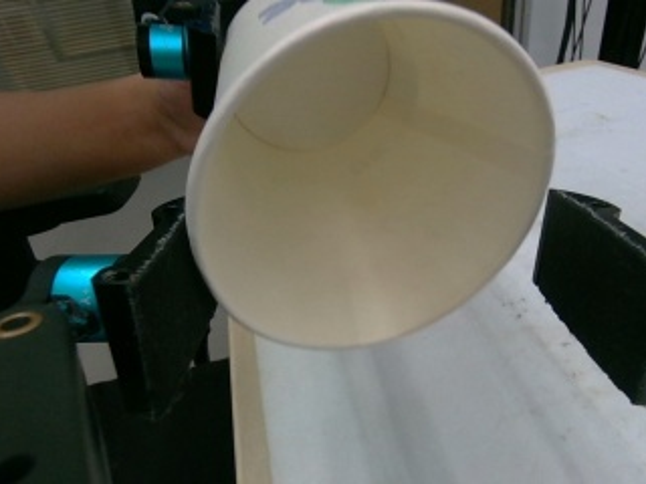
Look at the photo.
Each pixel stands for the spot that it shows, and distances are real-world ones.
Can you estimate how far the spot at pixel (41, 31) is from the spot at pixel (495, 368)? About 215.2cm apart.
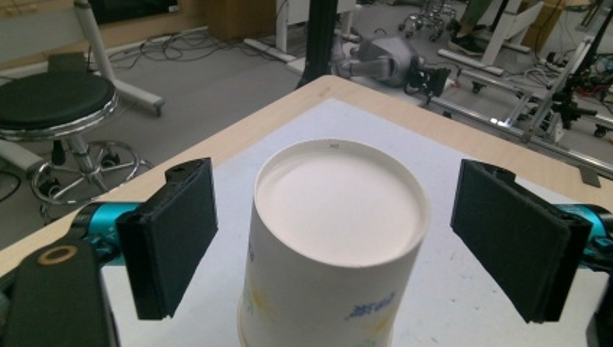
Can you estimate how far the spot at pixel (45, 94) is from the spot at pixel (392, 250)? About 108.6cm apart.
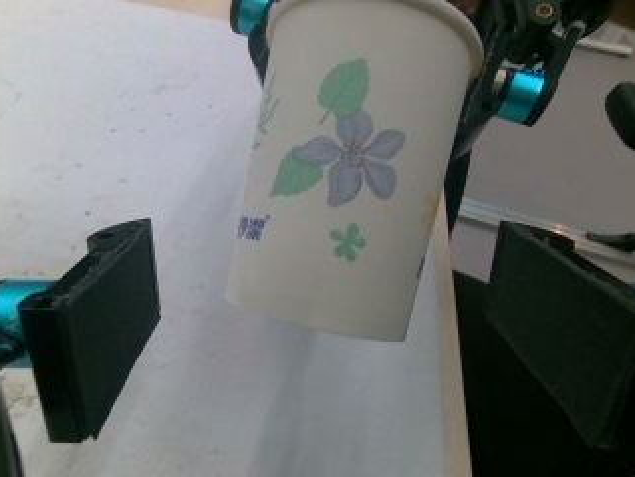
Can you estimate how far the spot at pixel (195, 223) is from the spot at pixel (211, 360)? About 8.6cm apart.
